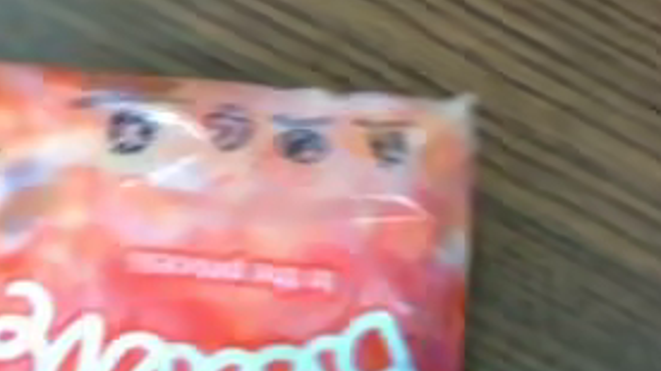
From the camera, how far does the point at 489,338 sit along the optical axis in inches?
4.31

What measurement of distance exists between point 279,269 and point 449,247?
18 millimetres

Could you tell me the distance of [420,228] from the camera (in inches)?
3.03

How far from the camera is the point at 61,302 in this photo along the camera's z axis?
68mm

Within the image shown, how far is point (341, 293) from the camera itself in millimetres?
73

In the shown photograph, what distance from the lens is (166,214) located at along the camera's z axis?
0.071 metres

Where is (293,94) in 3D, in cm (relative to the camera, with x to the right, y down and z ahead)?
(-0.4, -0.9, 7.8)

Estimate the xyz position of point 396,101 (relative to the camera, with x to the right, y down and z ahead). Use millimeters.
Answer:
(6, -8, 80)

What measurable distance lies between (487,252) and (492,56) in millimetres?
27

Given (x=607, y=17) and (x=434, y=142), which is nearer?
(x=434, y=142)

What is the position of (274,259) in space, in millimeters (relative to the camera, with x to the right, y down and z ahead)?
(-5, 7, 72)

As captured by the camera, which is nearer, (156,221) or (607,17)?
(156,221)

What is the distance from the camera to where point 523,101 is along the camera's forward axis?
11.5 cm

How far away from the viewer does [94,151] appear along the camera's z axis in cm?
7.1

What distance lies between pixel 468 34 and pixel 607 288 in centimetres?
4.0

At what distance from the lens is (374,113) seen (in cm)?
7.8

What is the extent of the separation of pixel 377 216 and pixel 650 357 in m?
0.059

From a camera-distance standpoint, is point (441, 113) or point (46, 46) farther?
point (46, 46)

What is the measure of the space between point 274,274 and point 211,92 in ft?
0.061

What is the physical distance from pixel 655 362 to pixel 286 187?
6.8cm

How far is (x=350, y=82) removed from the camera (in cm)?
11.0
